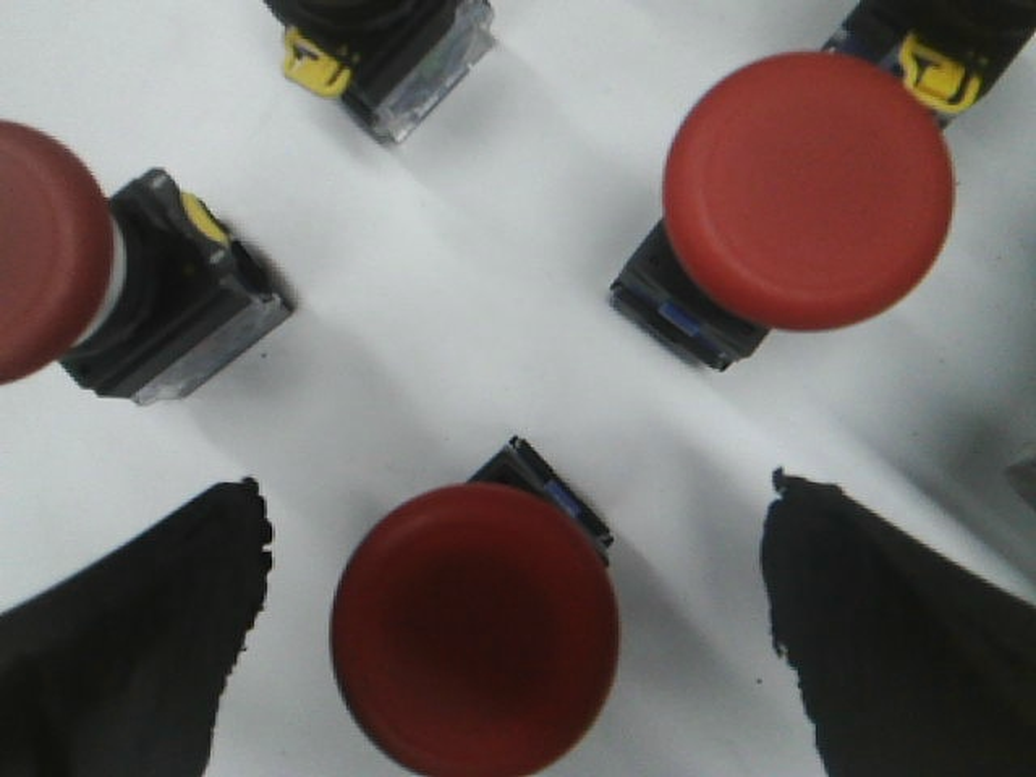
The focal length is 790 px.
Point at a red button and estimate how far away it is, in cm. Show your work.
Pixel: (806, 195)
Endpoints: (664, 191), (952, 191)
Size in the image = 952 - 664 = 288 px
Real size ≈ 3.8 cm
Distance from the camera = focal length × real size / size in the image = 790 × 3.8 / 288 = 10.4 cm
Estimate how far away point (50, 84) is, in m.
0.188
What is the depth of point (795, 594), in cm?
10.5
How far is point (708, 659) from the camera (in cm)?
17.3
